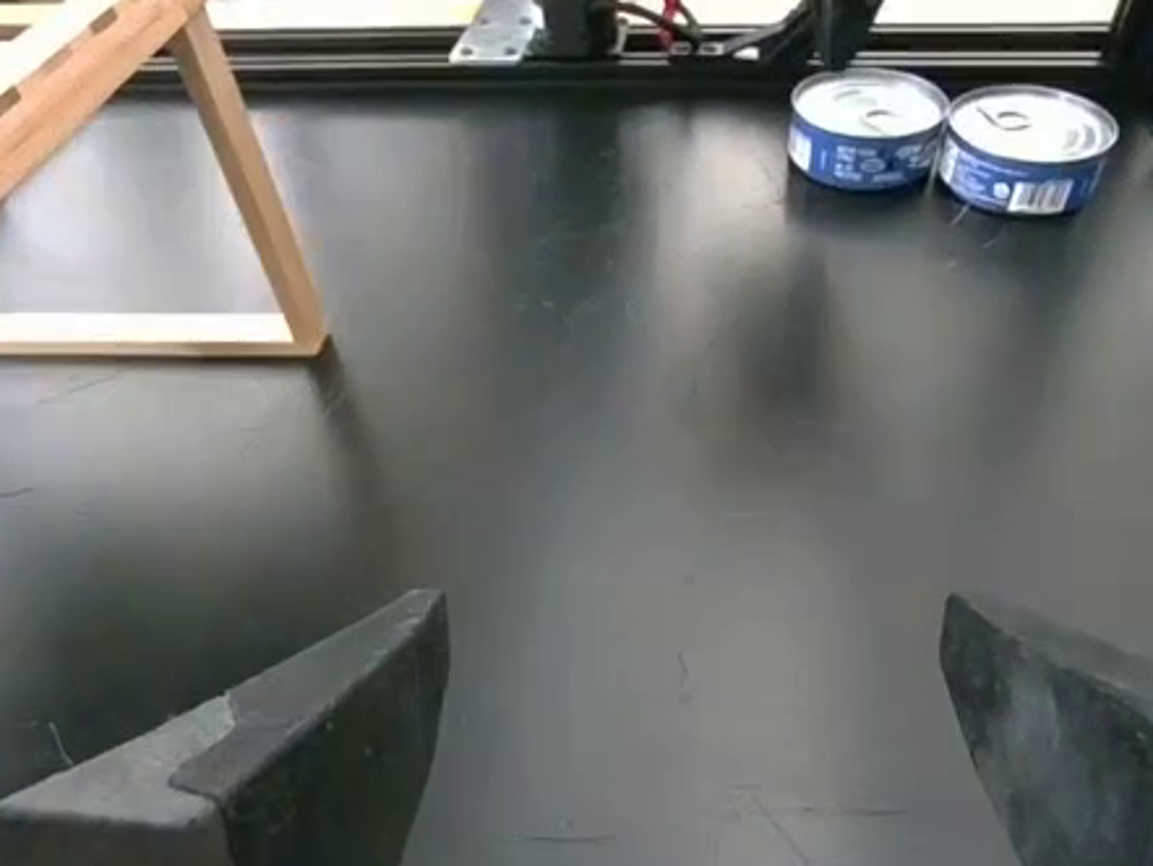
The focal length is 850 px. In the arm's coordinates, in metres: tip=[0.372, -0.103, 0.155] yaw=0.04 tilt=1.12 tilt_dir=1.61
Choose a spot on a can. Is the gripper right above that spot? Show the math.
Can: pixel (867, 113)
Where the gripper would land: below the image
Offset right in the image ≈ 0.123 m
Offset up in the image ≈ 0.407 m
Image right, in the arm's axes = (cos(yaw), sin(yaw)) = (cos(0.04), sin(0.04)) = (0.999, 0.040)
Image up, in the arm's axes = (-sin(yaw), cos(yaw)) = (-0.040, 0.999)
Move = offset right * image right + offset up * image up = 0.123 * (0.999, 0.040) + 0.407 * (-0.040, 0.999) = (0.107, 0.412) m
Goal = tip + move = (0.372, -0.103) + (0.107, 0.412) = (0.479, 0.309) m
Distance to move = sqrt(0.107^2 + 0.412^2) = 0.426 m
Lined up (within 0.02 m)? 0.426 >= 0.02, so no
